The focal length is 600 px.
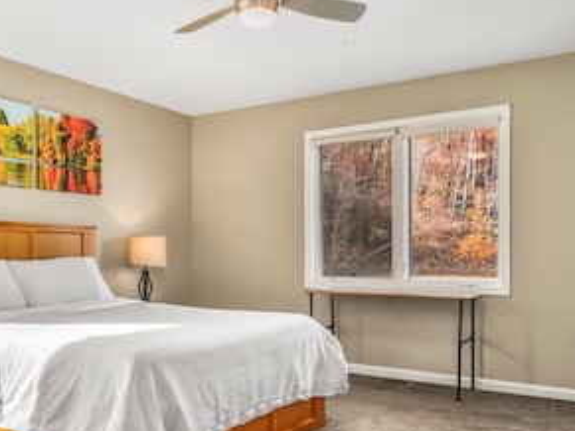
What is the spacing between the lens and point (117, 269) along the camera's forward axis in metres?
5.37

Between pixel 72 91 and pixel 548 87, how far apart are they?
373 centimetres

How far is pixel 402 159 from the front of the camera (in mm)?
5253

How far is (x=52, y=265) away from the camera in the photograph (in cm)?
430

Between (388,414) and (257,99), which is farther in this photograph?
(257,99)

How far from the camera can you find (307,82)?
5260 mm

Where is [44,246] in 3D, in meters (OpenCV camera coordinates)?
(-1.91, 0.24, 4.59)

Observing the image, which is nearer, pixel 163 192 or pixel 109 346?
pixel 109 346

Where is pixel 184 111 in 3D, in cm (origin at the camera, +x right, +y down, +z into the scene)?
(-107, -104, 617)

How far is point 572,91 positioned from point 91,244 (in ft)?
12.8

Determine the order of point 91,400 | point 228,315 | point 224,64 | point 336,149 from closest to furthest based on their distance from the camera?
1. point 91,400
2. point 228,315
3. point 224,64
4. point 336,149

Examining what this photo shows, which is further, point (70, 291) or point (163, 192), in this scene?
point (163, 192)

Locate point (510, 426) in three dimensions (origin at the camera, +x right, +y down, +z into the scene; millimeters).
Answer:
(1384, 1323, 3808)

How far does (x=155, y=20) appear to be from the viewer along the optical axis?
12.5ft

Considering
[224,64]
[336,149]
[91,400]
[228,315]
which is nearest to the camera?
[91,400]

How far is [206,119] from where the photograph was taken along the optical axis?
6276 millimetres

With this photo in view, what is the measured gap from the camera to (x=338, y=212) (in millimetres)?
5576

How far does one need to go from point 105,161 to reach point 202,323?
2519mm

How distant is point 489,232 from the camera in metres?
4.91

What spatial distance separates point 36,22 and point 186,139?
2.57 meters

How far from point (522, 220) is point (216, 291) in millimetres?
2939

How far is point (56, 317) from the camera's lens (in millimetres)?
3510

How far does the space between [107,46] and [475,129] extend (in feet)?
9.43
